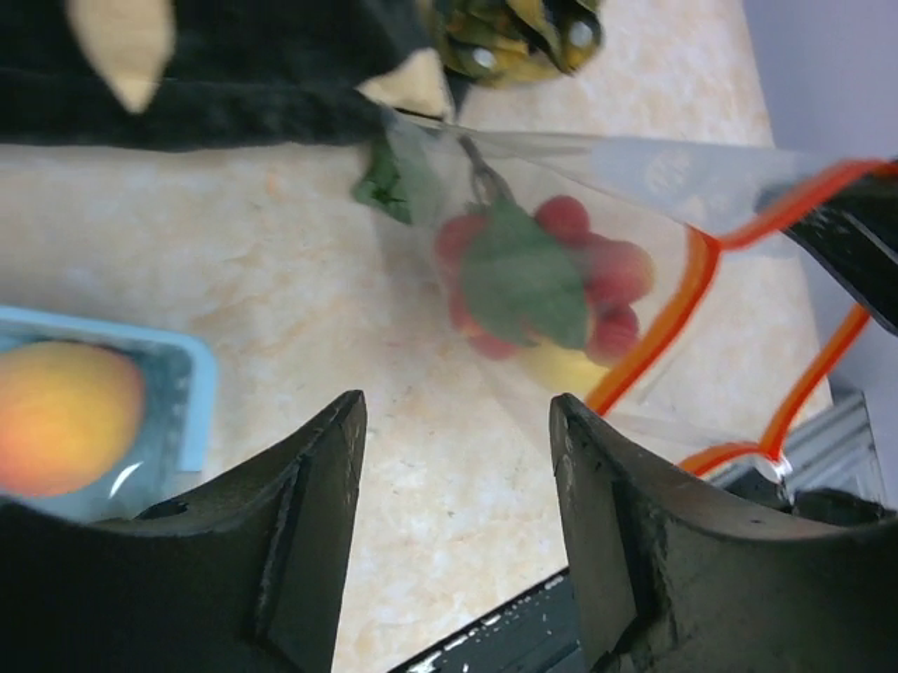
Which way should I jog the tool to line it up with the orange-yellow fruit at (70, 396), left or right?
The orange-yellow fruit at (70, 396)? left.
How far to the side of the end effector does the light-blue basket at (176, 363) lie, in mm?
It comes to 155 mm to the left.
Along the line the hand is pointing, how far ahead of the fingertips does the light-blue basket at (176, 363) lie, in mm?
Looks like 97 mm.
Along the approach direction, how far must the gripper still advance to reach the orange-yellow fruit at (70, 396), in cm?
About 5.9 cm, forward only.
